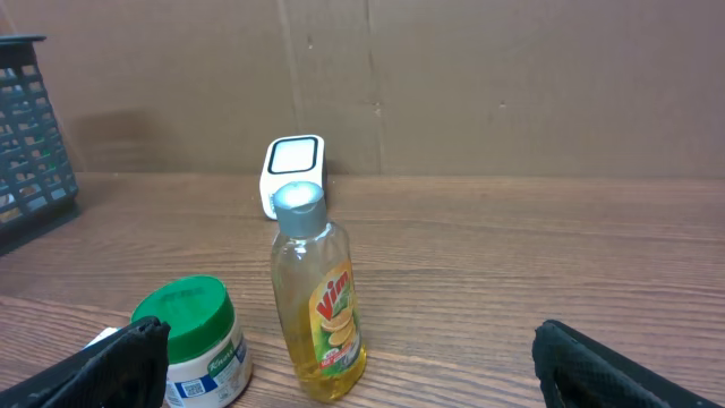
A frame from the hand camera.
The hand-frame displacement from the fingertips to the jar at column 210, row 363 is 10.4cm to the left, 13.5cm down and 11.1cm forward.
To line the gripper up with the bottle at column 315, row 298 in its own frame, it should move 2.8cm to the left and 8.0cm down.
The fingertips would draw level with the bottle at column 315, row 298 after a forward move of 11.3cm.
